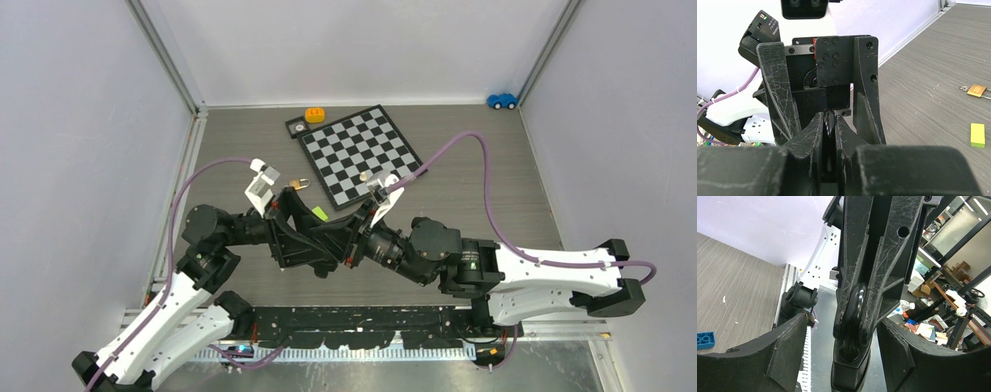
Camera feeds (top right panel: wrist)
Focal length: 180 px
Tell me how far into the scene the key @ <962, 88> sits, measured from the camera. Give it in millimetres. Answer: 505
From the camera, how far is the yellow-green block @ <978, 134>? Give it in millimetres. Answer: 400
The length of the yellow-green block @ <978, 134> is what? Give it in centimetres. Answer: 5.5
